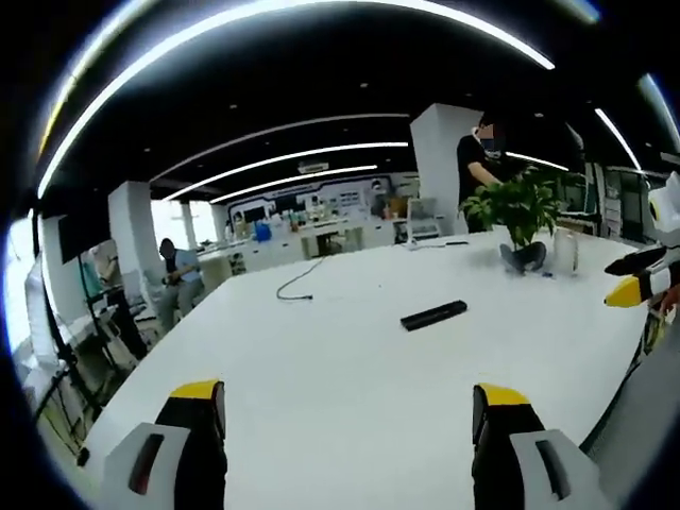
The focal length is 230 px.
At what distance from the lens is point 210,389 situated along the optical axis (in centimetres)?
8.1

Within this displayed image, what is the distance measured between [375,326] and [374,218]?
283.5 centimetres

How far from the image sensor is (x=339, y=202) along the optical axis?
550.8 centimetres

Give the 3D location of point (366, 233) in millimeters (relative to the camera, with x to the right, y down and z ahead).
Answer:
(182, -496, 2817)

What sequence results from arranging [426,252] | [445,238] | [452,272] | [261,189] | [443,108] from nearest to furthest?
[452,272] < [426,252] < [445,238] < [443,108] < [261,189]

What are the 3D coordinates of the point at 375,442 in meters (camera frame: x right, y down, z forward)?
(0.026, 0.186, 0.194)

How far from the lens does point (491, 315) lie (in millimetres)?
390

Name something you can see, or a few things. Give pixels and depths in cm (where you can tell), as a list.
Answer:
- white table (351, 393): 27.9 cm
- potted plant (519, 218): 56.5 cm
- black remote control (434, 315): 42.3 cm
- cable (283, 287)
- white desk (340, 372): 32.6 cm

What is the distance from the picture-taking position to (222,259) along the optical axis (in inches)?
127.53

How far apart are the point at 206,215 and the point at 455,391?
6.373 metres

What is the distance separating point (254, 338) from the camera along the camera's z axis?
46.1 cm

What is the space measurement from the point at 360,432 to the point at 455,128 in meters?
3.509

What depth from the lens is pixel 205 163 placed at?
366.3 cm

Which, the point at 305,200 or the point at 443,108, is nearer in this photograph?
the point at 443,108

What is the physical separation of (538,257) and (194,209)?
6.385 meters

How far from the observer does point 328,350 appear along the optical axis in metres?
0.391

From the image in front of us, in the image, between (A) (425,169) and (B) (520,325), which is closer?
(B) (520,325)

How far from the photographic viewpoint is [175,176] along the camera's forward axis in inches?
138.71
